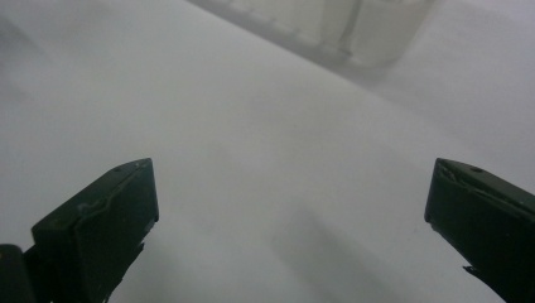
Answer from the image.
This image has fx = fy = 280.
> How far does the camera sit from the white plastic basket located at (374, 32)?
17.8 centimetres or so.
